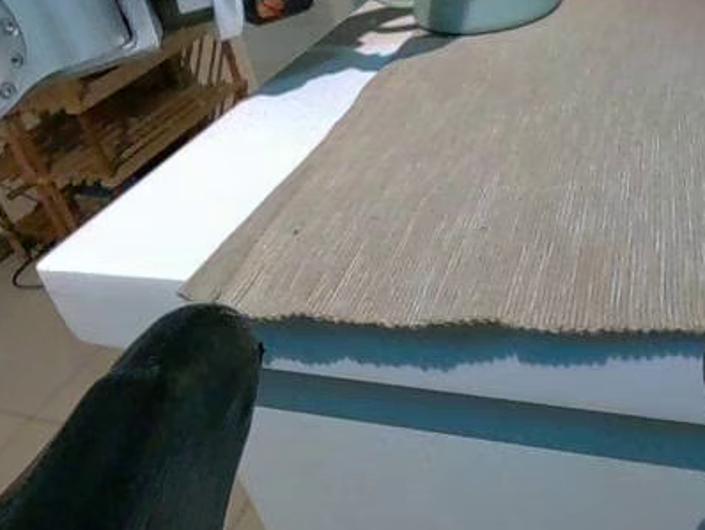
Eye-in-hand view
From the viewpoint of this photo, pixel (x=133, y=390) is 3.1 in away.
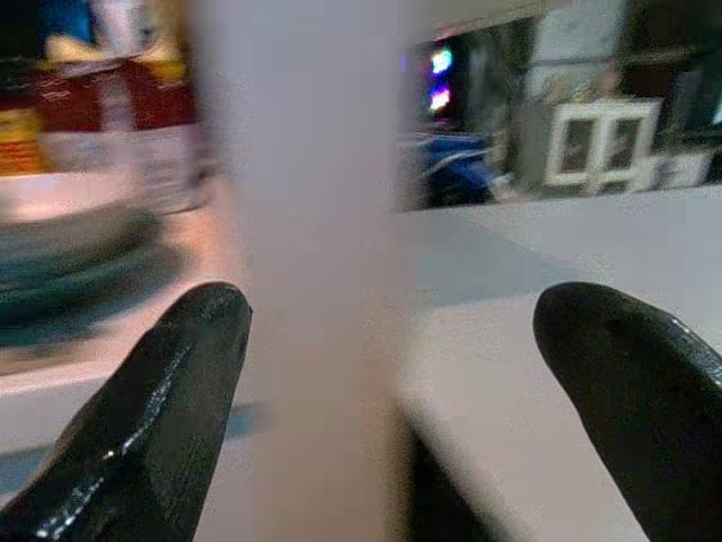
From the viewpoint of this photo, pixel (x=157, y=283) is 12.3 in away.
